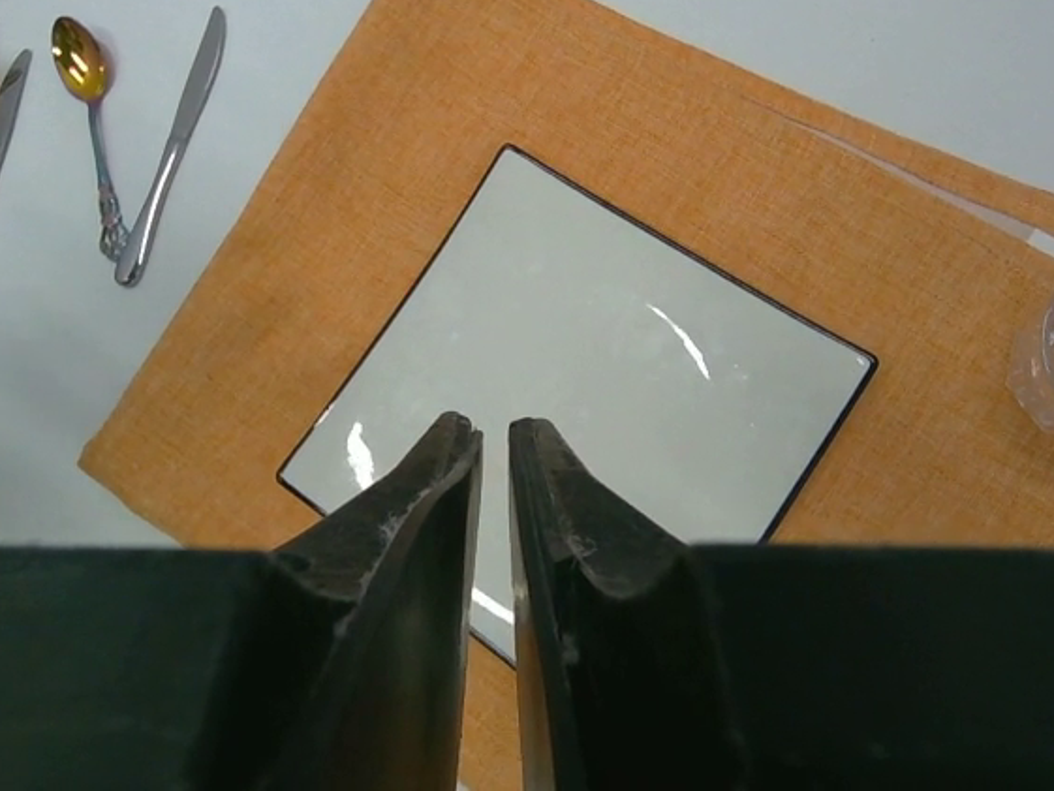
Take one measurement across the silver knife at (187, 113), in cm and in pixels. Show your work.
Actual span ≈ 18.5 cm
Endpoints: (123, 285), (224, 16)
Apparent span = sqrt((224 - 123)^2 + (285 - 16)^2) = 287 px
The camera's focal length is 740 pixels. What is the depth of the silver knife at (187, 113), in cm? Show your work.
Distance = focal length * actual span / apparent span = 740 * 18.5 / 287 = 47.7 cm
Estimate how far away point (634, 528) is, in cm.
8.6
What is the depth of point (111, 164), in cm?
47.0
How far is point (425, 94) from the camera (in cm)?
42.6
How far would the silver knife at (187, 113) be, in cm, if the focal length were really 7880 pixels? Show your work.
Distance = focal length * actual span / apparent span = 7880 * 18.5 / 287 = 507.9 cm
